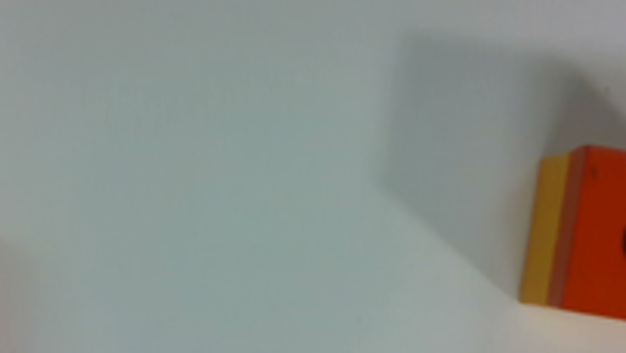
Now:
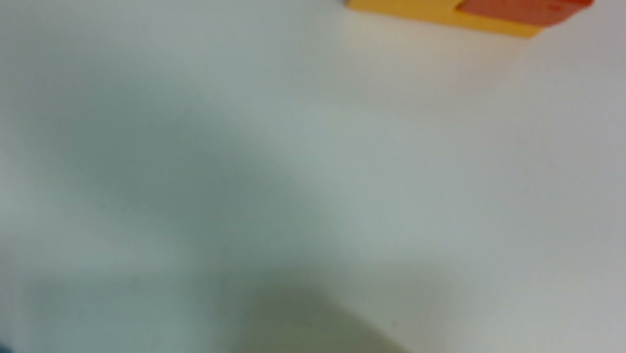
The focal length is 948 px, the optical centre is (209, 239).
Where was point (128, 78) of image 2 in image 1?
out of view
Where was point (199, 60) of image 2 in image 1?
[403, 344]
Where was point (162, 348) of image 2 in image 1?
out of view
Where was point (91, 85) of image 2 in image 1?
out of view
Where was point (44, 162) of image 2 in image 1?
out of view
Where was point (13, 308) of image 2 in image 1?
out of view
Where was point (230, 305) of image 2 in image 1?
out of view
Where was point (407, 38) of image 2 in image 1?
[567, 326]
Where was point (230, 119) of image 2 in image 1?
out of view
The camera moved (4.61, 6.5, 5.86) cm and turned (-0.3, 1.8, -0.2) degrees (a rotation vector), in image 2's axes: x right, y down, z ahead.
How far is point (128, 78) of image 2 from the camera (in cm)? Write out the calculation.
Same point in image 1: out of view, so can't triangulate
Estimated depth ≈ 19.8 cm
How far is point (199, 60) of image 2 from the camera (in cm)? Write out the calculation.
Same point in image 1: (403, 344)
Lens distortion: small
Without the rotation = (403, 344) rotated by (0.3, -1.8, 0.2) degrees = (372, 339)
Parallax in y = 339 - 60 = 279 px
Pixels from centre = 339 - 239 = 100 px
Depth = (focal length · move down - pixels from centre · move ahead) / parallax = (948 · 6.5 - 100 · 5.86) / 279 = (6162 - 586) / 279 = 5576 / 279 = 20.0 cm
